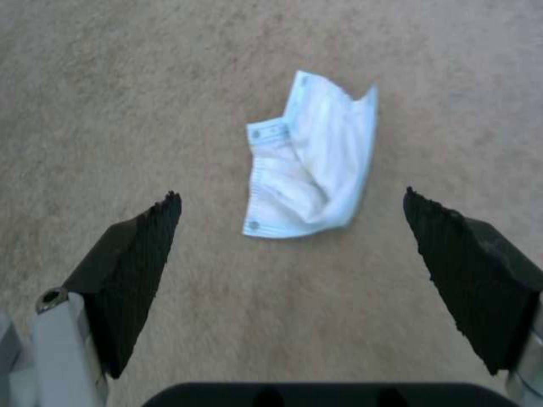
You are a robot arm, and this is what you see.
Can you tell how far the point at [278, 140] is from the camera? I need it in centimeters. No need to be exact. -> 24 cm
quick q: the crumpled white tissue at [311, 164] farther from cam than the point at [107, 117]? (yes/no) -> no
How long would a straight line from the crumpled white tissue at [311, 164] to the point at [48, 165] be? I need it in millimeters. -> 256 mm
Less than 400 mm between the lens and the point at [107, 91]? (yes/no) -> yes
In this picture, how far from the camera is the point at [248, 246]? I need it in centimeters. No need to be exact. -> 22 cm
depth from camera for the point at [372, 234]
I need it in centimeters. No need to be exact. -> 21 cm
